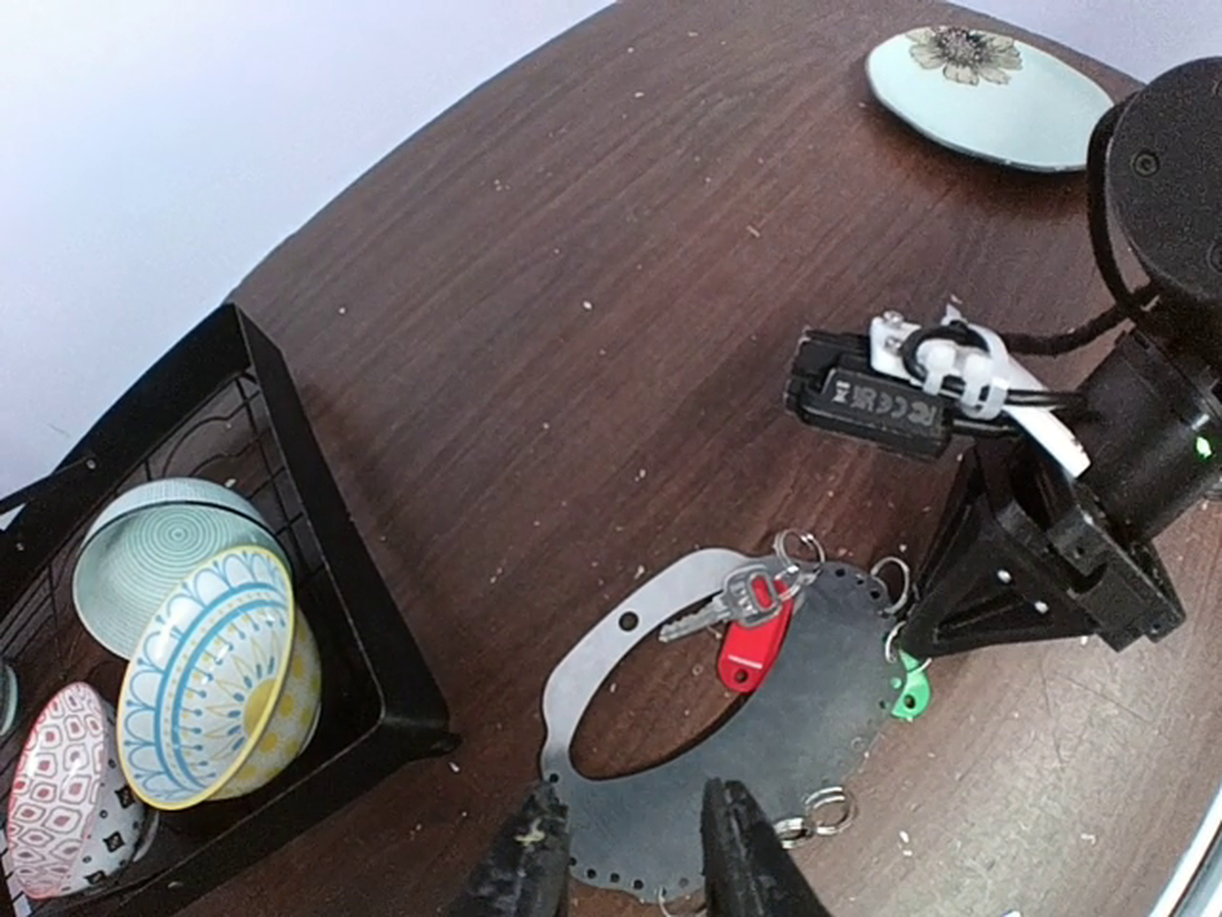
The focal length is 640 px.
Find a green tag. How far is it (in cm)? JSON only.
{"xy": [913, 698], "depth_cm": 23.4}
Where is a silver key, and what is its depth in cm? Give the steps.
Location: (736, 602)
Edges: (660, 640), (775, 583)
Size in the image = √((775 - 660)² + (640 - 583)²) = 128 px
Real size ≈ 5.4 cm
Depth = focal length · real size / size in the image = 640 · 5.4 / 128 = 27.0 cm
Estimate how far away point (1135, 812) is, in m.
0.19
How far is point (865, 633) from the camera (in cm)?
24.1
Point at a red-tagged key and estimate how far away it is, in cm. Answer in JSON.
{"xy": [749, 648], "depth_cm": 25.5}
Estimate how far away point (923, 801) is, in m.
0.22
